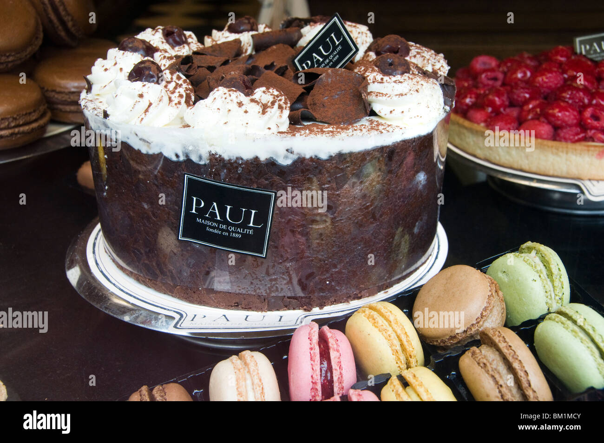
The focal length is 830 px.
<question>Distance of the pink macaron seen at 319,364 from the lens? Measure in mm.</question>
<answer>About 430 millimeters</answer>
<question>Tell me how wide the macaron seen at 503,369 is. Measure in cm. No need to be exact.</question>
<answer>About 5 centimeters</answer>
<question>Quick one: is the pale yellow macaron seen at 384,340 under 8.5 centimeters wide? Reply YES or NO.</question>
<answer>YES</answer>
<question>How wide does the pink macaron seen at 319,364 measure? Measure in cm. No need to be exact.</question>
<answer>About 4 centimeters</answer>
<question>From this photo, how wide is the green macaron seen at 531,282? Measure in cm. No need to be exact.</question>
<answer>About 4 centimeters</answer>
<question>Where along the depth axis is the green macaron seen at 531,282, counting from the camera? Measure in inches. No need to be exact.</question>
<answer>About 19 inches</answer>
